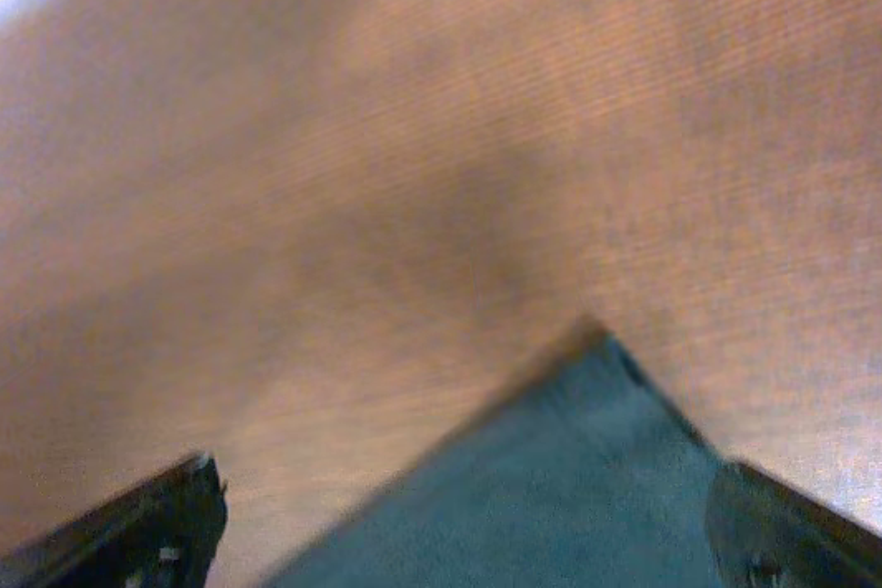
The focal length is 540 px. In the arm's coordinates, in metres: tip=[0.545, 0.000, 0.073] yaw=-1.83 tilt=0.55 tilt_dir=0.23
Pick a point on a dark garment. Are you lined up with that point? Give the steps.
Dark garment: at (556, 502)
Where the gripper would land: (535, 410)
Error right in the picture: about 0.007 m
Error up in the picture: about -0.028 m
Picture right, in the arm's axes = (cos(yaw), sin(yaw)) = (cos(-1.83), sin(-1.83)) = (-0.256, -0.967)
Picture up, in the arm's axes = (-sin(yaw), cos(yaw)) = (0.967, -0.256)
Move = error right * picture right + error up * picture up = 0.007 * (-0.256, -0.967) + (-0.028) * (0.967, -0.256) = (-0.029, 0.000) m
Goal = tip + move = (0.545, 0.000) + (-0.029, 0.000) = (0.516, 0.000) m
Distance to move = sqrt((-0.029)^2 + 0.000^2) = 0.029 m
Lined up (within 0.02 m)? 0.029 >= 0.02, so no
